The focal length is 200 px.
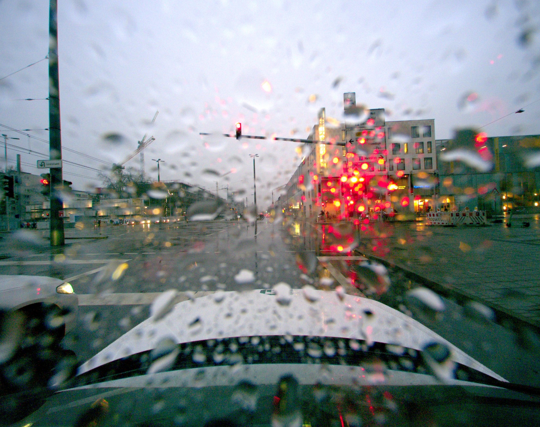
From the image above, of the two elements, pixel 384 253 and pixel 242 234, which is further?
pixel 242 234

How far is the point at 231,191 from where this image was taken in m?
39.2

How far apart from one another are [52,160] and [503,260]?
58.6 feet

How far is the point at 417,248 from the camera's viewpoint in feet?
24.8

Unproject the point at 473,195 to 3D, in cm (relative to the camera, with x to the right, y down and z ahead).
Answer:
(1457, -118, 1475)

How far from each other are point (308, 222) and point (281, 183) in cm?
1300

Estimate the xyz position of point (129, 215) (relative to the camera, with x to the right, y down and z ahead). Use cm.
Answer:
(-4299, 106, 6025)

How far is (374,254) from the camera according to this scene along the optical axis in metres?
7.05

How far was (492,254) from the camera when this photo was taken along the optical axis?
588cm

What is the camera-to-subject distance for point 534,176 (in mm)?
50704

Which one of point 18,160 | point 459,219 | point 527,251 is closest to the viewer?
point 527,251

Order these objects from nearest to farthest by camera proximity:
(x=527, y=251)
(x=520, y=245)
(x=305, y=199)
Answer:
(x=527, y=251)
(x=520, y=245)
(x=305, y=199)

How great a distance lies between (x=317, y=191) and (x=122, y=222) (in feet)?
203

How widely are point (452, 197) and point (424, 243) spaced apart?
1023 cm

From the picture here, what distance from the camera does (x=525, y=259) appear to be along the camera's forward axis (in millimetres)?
5199

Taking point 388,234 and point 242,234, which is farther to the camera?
point 242,234

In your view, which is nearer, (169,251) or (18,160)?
(169,251)

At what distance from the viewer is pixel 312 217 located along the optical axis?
5122cm

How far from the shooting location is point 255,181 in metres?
46.0

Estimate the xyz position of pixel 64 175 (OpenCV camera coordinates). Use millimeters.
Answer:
(-10568, -1832, 10178)

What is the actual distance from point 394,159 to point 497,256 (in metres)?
6.04

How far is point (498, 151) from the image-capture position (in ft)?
153

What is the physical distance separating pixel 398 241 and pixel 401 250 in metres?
1.97
